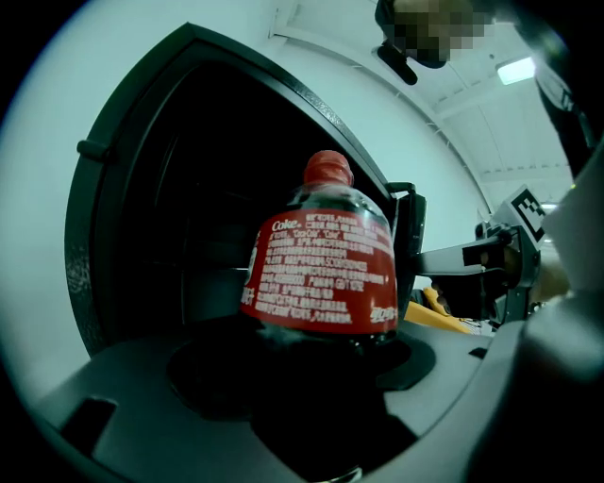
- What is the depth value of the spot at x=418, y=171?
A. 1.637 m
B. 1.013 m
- B.
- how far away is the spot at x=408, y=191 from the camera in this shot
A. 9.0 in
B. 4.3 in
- A.
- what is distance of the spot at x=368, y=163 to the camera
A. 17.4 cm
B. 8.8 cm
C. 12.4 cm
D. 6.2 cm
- A.
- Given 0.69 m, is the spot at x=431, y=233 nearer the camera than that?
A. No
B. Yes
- A.
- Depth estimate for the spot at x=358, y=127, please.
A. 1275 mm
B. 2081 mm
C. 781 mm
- C.
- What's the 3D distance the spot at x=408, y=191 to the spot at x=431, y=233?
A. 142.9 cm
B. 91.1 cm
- A.
